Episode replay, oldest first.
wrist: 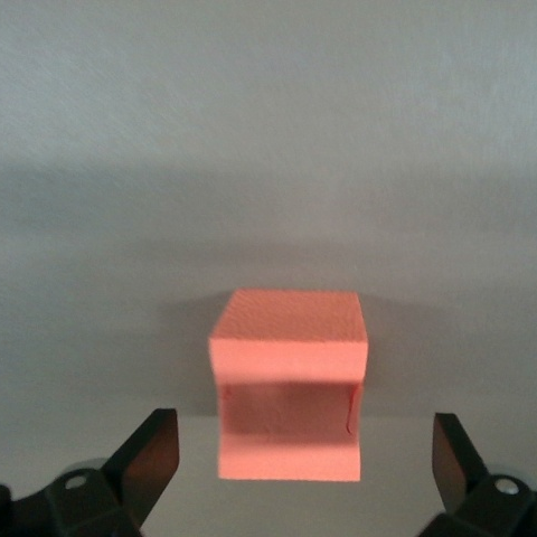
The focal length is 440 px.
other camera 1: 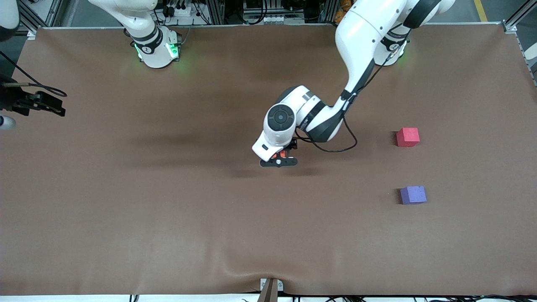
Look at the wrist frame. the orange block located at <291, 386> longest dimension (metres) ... 0.080
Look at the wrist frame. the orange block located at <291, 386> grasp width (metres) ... 0.054
